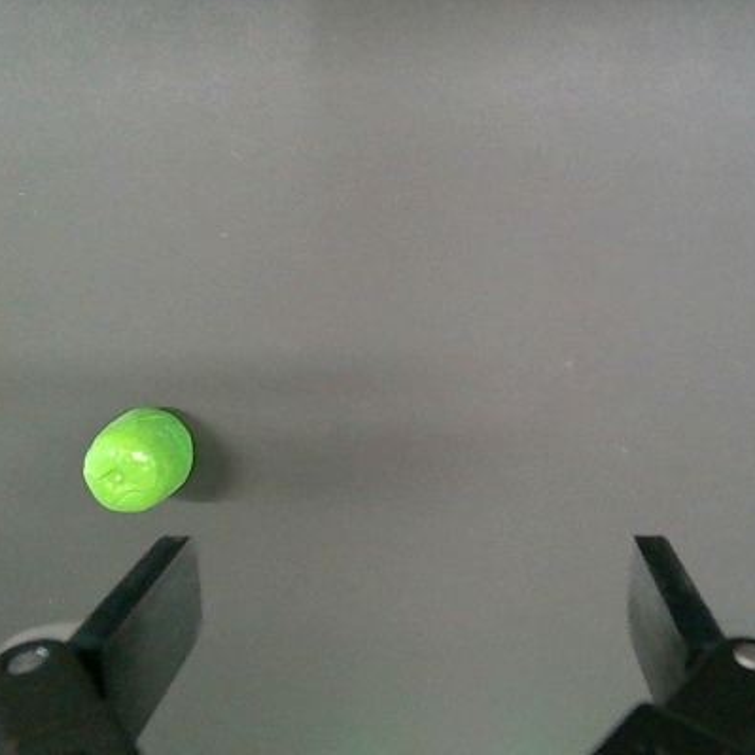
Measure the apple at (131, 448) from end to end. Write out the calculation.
Real size ≈ 7.4 cm
Endpoints: (113, 420), (165, 499)
Apparent size = √((165 − 113)² + (499 − 420)²) = 95 px
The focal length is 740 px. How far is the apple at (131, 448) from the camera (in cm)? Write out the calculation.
Depth = focal length × real size ÷ apparent size = 740 × 7.4 ÷ 95 = 57.6 cm
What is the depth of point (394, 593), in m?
0.634
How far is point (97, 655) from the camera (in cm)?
11.4
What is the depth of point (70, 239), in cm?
58.3
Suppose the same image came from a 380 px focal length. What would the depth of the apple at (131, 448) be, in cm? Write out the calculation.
Depth = focal length × real size ÷ apparent size = 380 × 7.4 ÷ 95 = 29.6 cm
